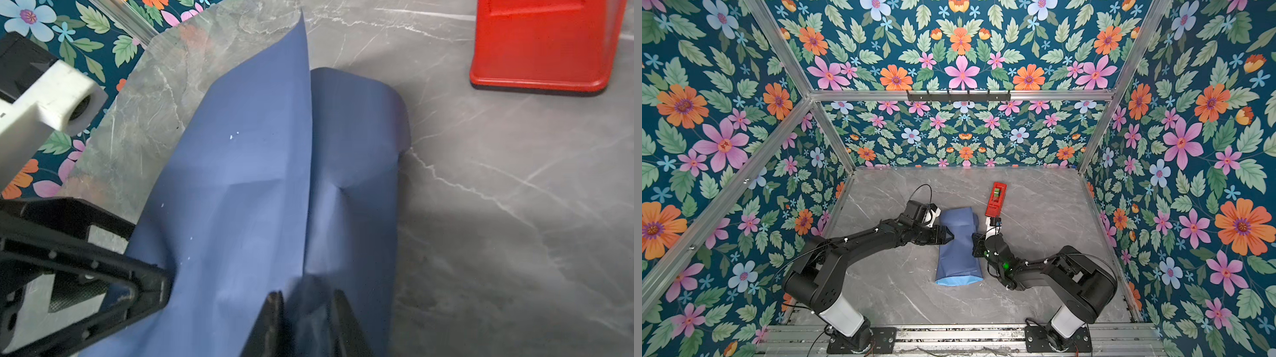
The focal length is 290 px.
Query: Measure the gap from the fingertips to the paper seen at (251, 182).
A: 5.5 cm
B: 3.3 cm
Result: A
